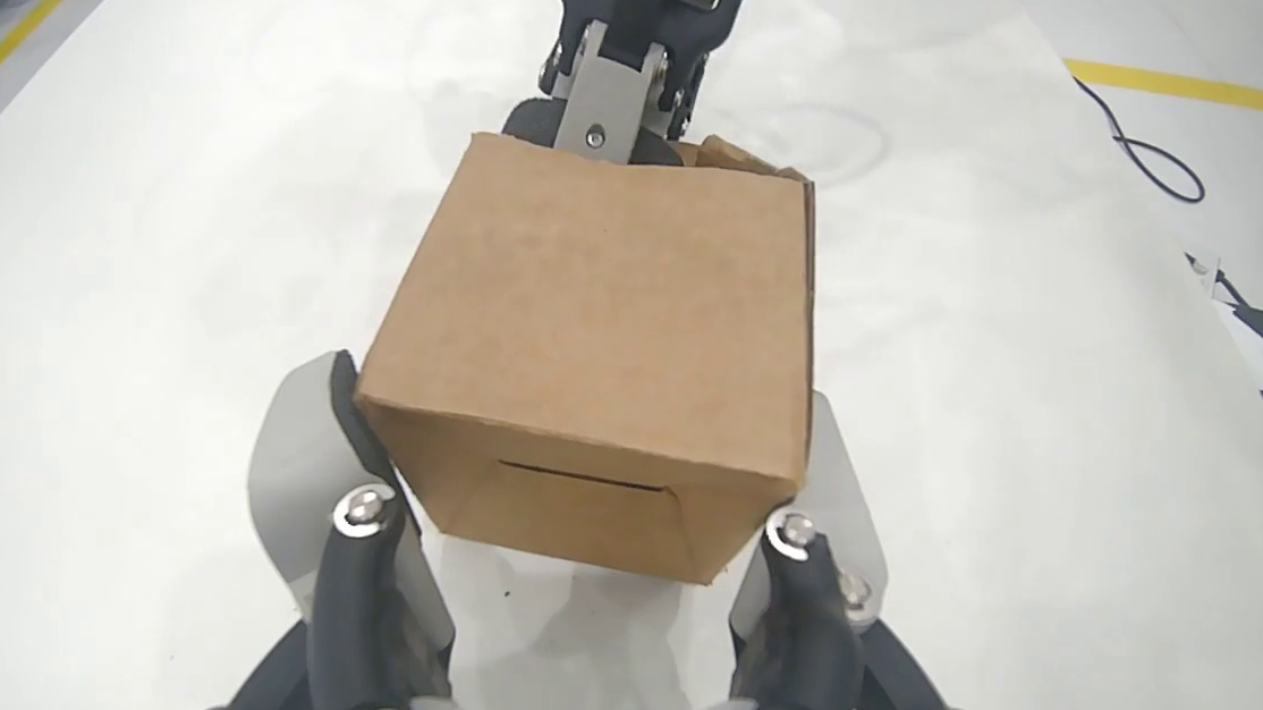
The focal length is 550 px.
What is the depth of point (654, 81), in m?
0.141
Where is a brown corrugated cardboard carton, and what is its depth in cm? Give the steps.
Pixel: (584, 377)
Endpoints: (390, 306), (811, 379)
Size in pixels = sqrt((811 - 390)^2 + (379 - 306)^2) = 427 px
Physical size ≈ 7.5 cm
Depth = focal length * physical size / size in pixels = 550 * 7.5 / 427 = 9.7 cm
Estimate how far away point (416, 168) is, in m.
0.241
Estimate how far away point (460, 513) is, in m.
0.128
